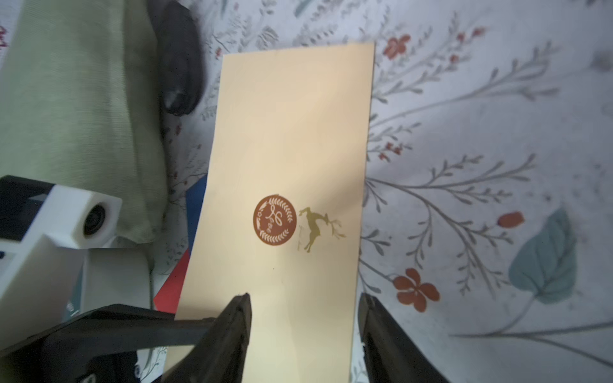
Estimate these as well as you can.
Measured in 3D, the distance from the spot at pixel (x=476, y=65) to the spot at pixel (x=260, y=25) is 7.5 inches.
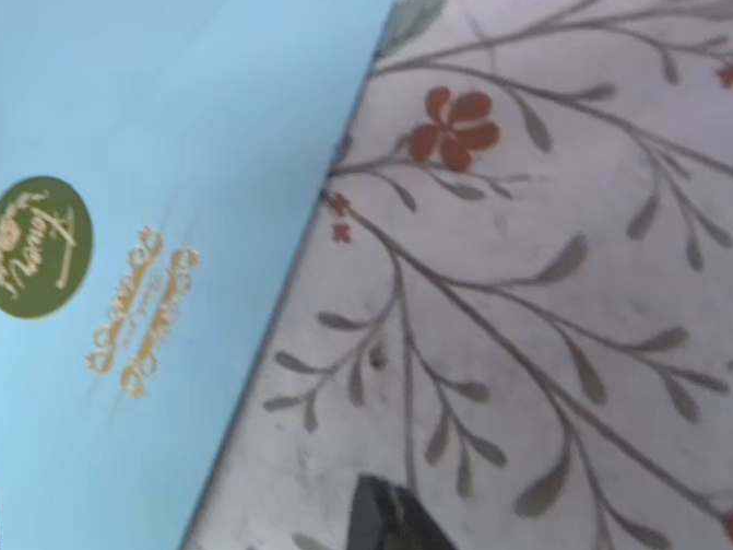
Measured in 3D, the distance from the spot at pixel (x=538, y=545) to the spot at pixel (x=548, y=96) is 2.8 inches.
